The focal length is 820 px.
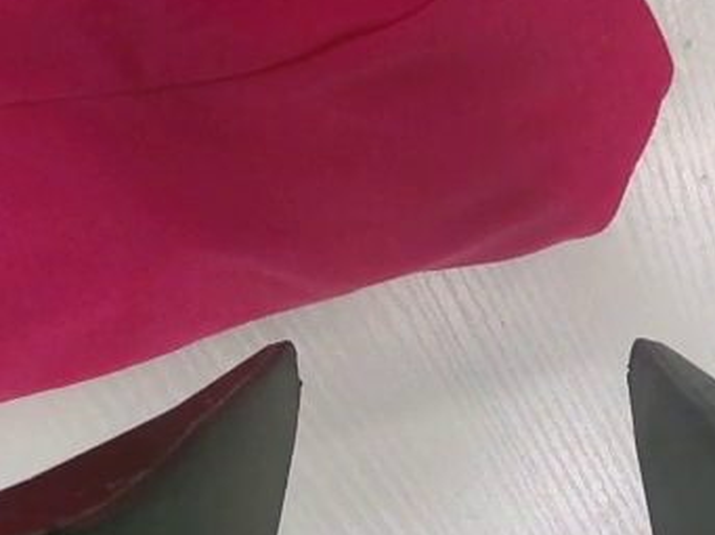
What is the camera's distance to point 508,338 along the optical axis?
8.35 inches

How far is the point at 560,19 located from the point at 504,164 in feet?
0.098

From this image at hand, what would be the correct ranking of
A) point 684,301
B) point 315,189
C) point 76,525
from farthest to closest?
point 684,301 → point 315,189 → point 76,525

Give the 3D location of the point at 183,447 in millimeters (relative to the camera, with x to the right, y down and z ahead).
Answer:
(-20, 21, 98)

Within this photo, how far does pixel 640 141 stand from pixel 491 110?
0.034 m

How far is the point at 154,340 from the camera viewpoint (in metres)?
0.200

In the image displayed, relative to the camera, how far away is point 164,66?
17.3 cm

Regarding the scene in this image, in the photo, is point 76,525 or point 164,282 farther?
point 164,282

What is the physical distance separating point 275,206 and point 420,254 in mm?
33

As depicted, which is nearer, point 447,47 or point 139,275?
point 447,47

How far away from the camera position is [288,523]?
23.8cm

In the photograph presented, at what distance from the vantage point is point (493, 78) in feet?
0.510

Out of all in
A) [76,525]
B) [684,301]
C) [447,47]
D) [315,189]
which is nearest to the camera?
[76,525]

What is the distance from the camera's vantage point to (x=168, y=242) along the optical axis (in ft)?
0.618

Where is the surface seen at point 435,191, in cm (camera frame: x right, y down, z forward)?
(1.6, -1.6, 16.9)

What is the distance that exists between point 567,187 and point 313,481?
115 millimetres

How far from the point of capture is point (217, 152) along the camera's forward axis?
0.179 m

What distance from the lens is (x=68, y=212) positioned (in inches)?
7.21

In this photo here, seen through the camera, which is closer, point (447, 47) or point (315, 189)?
point (447, 47)

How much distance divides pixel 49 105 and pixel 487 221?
9.2 cm

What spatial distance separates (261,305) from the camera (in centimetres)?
19.3

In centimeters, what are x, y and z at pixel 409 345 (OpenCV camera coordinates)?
(1.4, 2.0, 21.4)

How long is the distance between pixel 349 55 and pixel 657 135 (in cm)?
7.8
